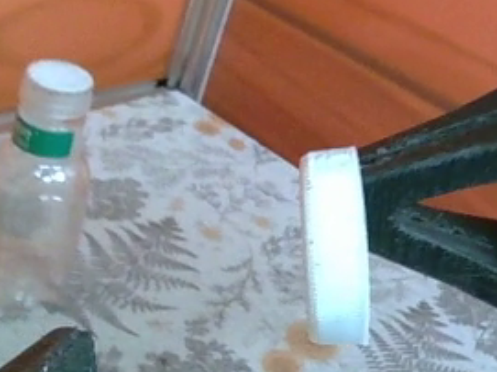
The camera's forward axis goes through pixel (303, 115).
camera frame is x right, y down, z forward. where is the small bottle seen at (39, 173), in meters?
(-0.157, 0.034, 0.425)
